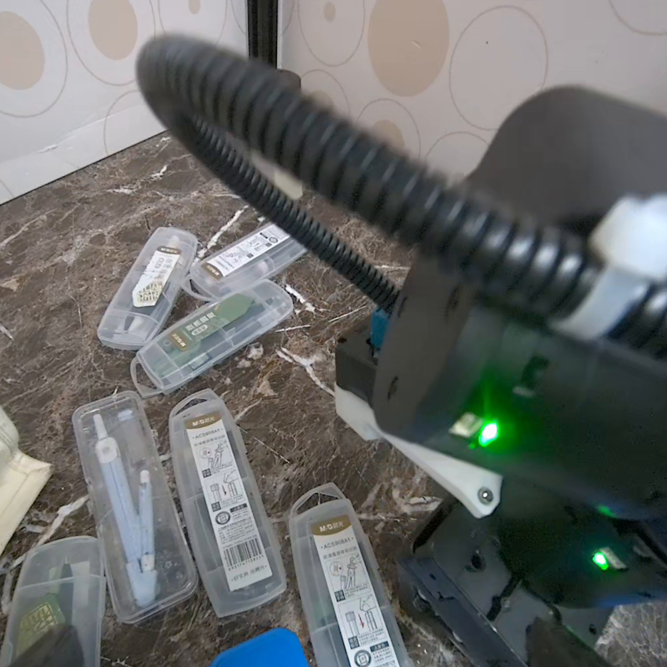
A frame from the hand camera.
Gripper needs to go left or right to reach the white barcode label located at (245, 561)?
left
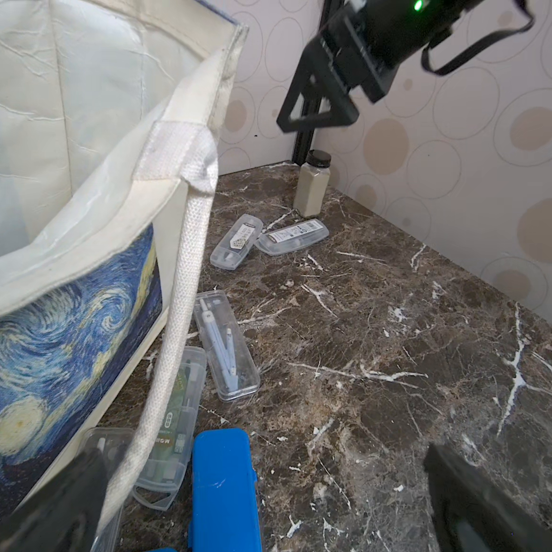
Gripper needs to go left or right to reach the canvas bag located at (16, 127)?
left
